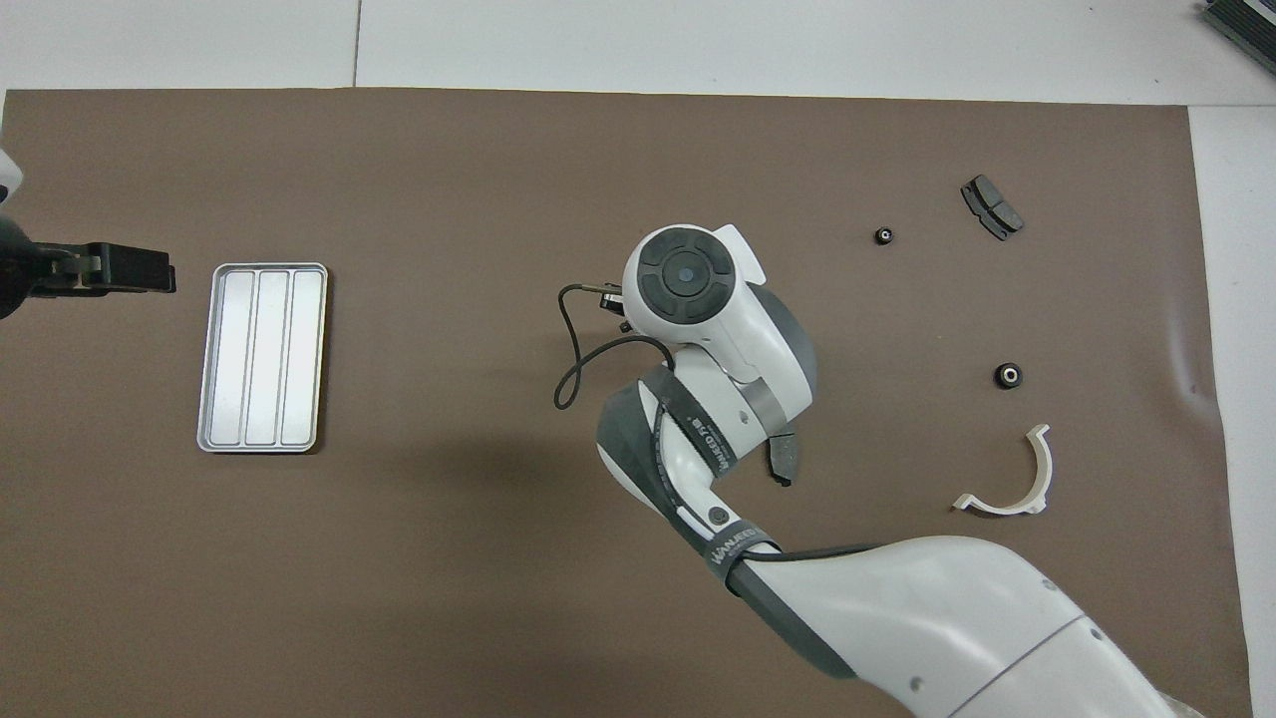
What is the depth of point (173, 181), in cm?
91.2
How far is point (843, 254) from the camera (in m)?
0.90
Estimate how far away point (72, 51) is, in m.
0.94
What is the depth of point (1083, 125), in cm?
92.9
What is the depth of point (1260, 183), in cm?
92.3
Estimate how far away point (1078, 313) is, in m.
0.89
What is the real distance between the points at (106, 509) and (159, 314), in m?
0.25
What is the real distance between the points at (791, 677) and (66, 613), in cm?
87.7
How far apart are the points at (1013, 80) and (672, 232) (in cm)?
72.9
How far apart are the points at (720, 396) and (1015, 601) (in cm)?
22.2
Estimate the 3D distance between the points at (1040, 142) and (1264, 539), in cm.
57.7
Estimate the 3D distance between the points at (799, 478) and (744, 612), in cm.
18.0
